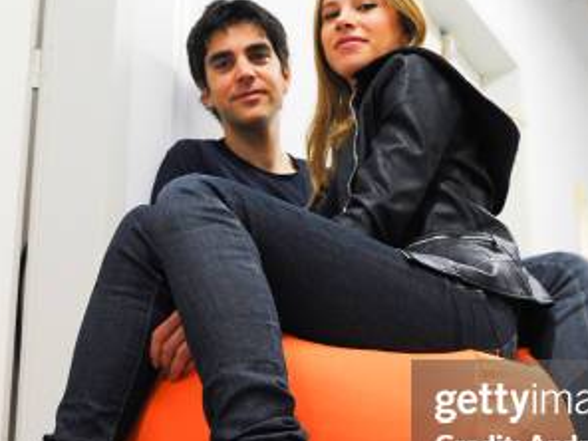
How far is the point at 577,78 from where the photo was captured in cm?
552

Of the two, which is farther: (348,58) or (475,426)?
(348,58)

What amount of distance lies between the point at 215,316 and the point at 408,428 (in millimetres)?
328

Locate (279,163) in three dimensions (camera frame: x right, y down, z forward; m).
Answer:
(-0.03, -0.13, 2.19)

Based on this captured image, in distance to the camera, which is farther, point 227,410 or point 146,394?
point 146,394

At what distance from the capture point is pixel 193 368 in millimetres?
1319

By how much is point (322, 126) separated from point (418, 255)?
2.03ft

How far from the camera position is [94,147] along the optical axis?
1920 millimetres

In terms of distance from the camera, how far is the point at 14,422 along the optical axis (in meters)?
1.93

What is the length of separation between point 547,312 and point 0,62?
129 centimetres

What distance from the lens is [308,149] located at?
6.38 ft

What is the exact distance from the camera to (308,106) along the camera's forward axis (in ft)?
8.53

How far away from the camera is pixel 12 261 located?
197 cm

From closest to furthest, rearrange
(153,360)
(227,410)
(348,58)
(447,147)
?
(227,410) < (153,360) < (447,147) < (348,58)

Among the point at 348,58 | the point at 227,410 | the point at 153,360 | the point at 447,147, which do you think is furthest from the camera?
the point at 348,58

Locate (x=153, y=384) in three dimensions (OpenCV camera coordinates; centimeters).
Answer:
(-20, 23, 134)

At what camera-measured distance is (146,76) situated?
199 centimetres

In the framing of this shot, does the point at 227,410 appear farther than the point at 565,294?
No

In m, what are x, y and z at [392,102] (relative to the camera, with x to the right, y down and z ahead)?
(0.16, -0.19, 1.50)

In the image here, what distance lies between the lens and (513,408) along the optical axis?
4.46ft

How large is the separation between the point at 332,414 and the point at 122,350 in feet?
0.97

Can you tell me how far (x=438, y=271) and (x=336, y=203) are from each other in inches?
13.5

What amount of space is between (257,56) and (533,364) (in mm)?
940
